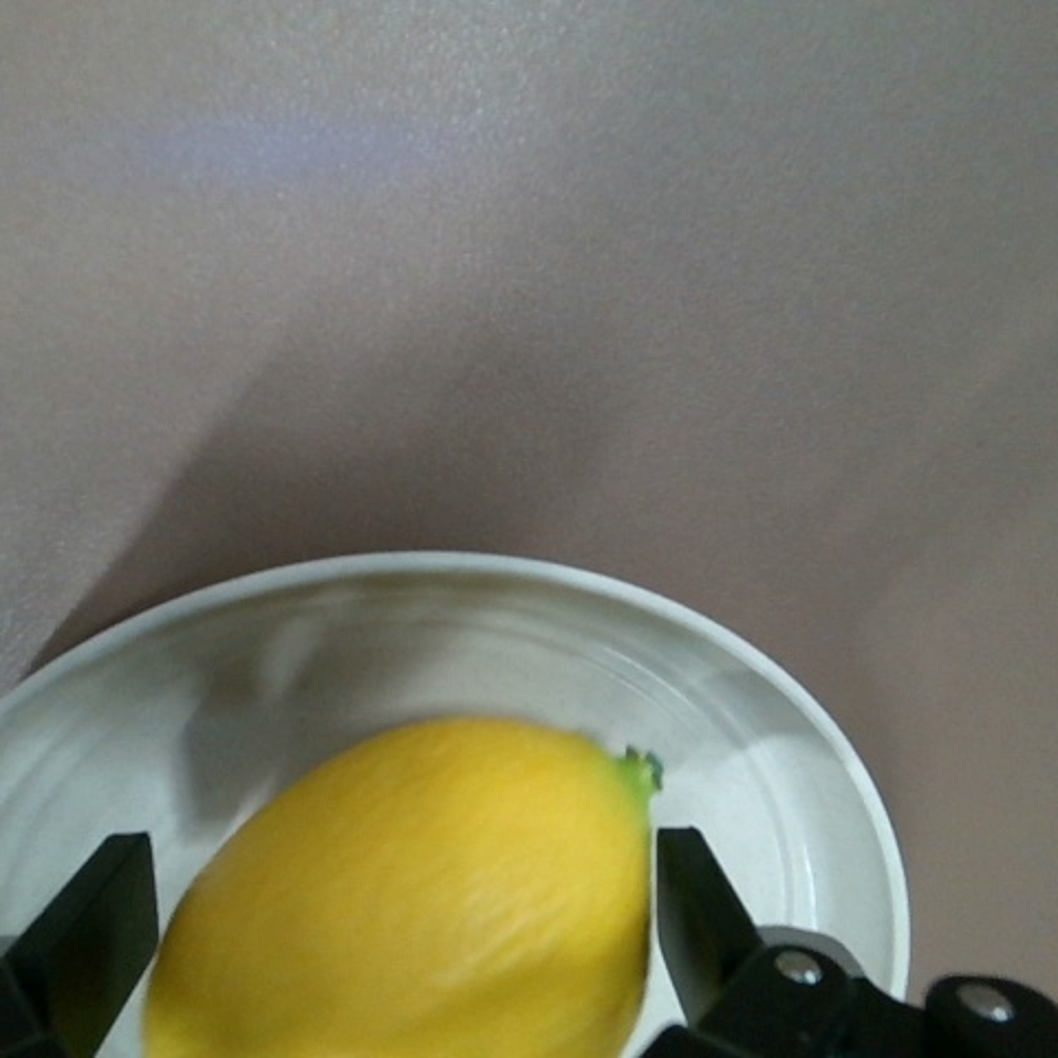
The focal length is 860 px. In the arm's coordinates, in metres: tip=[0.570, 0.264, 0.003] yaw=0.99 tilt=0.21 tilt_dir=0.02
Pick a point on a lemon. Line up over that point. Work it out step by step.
Lemon: at (437, 898)
Where the gripper would land: (403, 807)
Gap right in the image ≈ 0.002 m
Gap up in the image ≈ 0.021 m (measured parallel to the ground, though from here the point appears below the landing spot)
Image right, in the arm's axes = (cos(yaw), sin(yaw)) = (cos(0.99), sin(0.99)) = (0.549, 0.836)
Image up, in the arm's axes = (-sin(yaw), cos(yaw)) = (-0.836, 0.549)
Move = gap right × image right + gap up × image up = 0.002 × (0.549, 0.836) + 0.021 × (-0.836, 0.549) = (-0.016, 0.013) m
Target = tip + move = (0.570, 0.264) + (-0.016, 0.013) = (0.554, 0.277) m
Distance to move = √((-0.016)² + 0.013²) = 0.021 m
Lined up to begin with (within 0.02 m)? 0.021 ≥ 0.02, so no
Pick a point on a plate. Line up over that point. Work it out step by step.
Plate: at (162, 728)
Where the gripper would land: (403, 807)
Gap right in the image ≈ -0.044 m
Gap up in the image ≈ 0.026 m
Image right, in the arm's axes = (cos(yaw), sin(yaw)) = (cos(0.99), sin(0.99)) = (0.549, 0.836)
Image up, in the arm's axes = (-sin(yaw), cos(yaw)) = (-0.836, 0.549)
Move = gap right × image right + gap up × image up = -0.044 × (0.549, 0.836) + 0.026 × (-0.836, 0.549) = (-0.046, -0.023) m
Target = tip + move = (0.570, 0.264) + (-0.046, -0.023) = (0.524, 0.241) m
Distance to move = √((-0.046)² + (-0.023)²) = 0.051 m
Lined up to begin with (within 0.02 m)? 0.051 ≥ 0.02, so no
